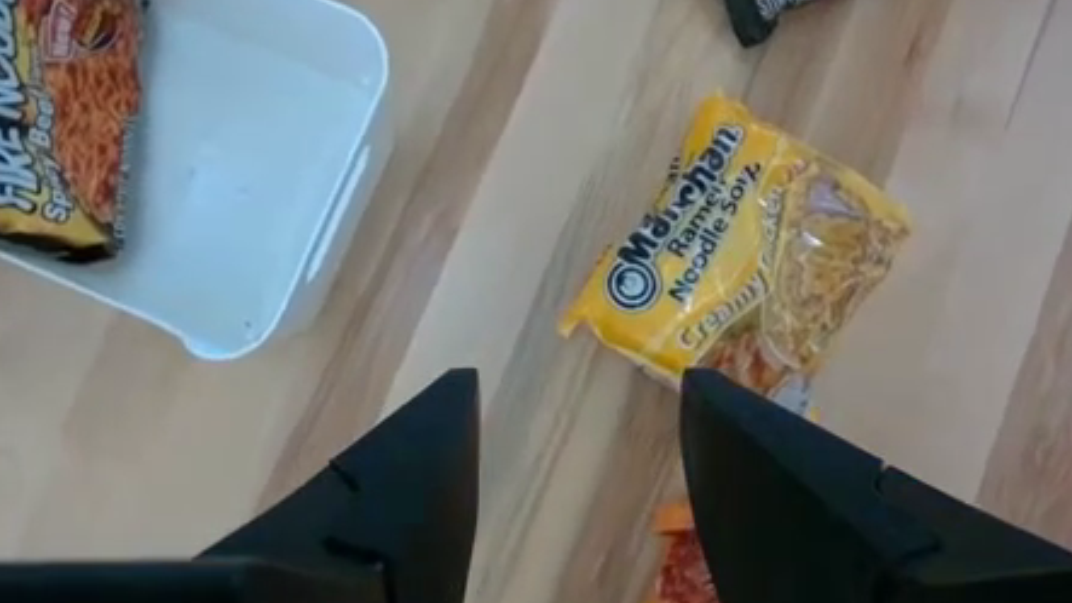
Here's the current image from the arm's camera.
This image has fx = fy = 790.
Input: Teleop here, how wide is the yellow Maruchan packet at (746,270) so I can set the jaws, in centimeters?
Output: 9.3
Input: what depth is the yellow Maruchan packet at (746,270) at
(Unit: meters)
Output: 0.325
